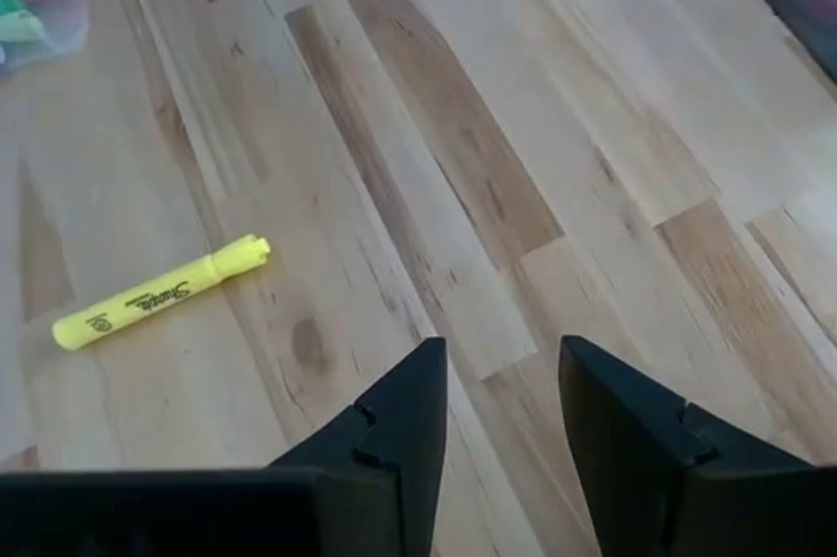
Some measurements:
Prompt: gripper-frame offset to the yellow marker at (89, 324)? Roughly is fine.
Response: left: 211 millimetres, then down: 70 millimetres, then forward: 155 millimetres

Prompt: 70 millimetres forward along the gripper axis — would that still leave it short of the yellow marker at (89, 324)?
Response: yep

